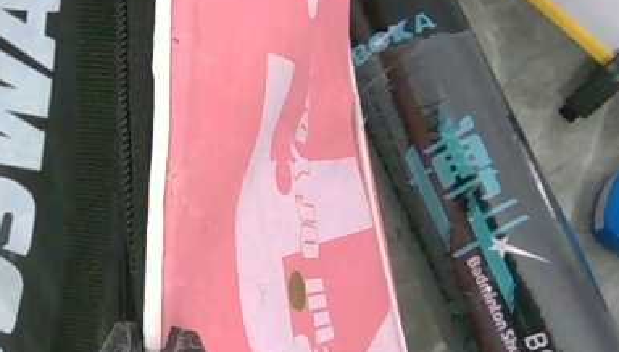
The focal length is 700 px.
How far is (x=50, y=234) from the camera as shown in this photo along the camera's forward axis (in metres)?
0.344

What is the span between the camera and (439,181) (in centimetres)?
29.5

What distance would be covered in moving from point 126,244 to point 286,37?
16.6 cm

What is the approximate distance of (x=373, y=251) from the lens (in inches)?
10.15

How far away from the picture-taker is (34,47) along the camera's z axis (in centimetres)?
37.1

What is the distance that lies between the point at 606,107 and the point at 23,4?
1.001 ft

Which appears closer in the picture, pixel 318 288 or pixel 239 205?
pixel 239 205

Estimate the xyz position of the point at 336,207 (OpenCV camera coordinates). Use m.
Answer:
(0.008, 0.011, 0.239)

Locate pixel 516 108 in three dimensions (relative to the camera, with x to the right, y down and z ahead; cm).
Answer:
(10.0, -3.1, 37.2)

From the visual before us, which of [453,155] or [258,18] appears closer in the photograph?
[258,18]

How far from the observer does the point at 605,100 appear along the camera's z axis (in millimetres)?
349

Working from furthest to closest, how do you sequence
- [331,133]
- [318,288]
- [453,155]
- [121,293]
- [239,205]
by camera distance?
[121,293] > [453,155] > [331,133] > [318,288] > [239,205]

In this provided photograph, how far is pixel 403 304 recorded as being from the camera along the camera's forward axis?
34.5cm

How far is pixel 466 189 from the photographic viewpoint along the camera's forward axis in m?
0.293

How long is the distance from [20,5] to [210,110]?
248 mm

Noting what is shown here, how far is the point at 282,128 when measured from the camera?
21.5 cm

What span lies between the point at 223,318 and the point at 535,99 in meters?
0.251

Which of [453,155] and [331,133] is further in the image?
[453,155]

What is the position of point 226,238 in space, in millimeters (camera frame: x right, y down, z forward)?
(-22, 16, 179)

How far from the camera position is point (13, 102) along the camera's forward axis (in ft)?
1.193

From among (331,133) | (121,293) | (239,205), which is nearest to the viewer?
(239,205)

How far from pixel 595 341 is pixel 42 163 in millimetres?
269

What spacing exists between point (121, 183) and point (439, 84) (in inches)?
6.25
